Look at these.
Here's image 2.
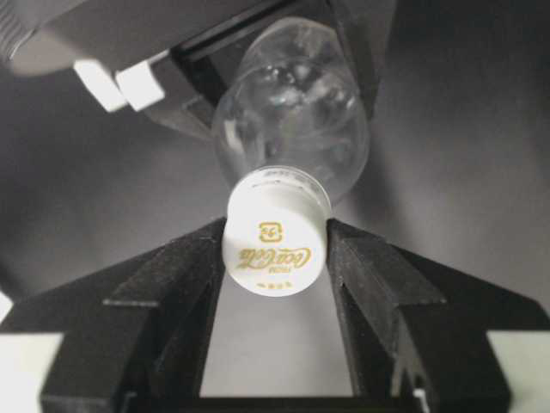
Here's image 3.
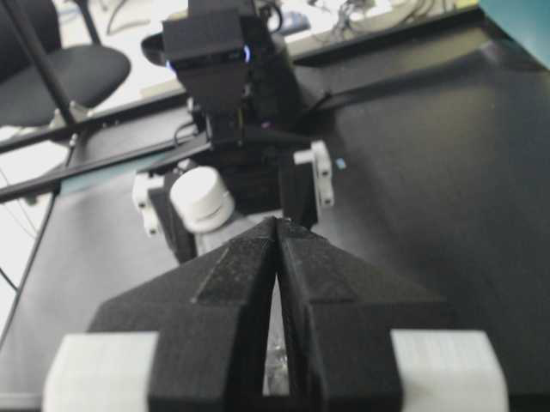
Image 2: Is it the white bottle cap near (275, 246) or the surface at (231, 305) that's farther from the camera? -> The surface at (231, 305)
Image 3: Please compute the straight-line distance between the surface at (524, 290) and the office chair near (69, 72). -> ~1.658 meters
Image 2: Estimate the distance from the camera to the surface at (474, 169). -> ~0.330 meters
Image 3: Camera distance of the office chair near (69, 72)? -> ~1.772 meters
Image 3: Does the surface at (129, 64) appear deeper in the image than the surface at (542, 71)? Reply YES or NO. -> YES
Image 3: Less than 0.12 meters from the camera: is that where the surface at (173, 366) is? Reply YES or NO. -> YES
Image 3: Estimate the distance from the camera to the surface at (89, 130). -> ~0.905 meters
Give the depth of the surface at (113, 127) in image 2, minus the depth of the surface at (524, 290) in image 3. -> -0.100 meters
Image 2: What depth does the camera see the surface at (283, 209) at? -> ~0.145 meters
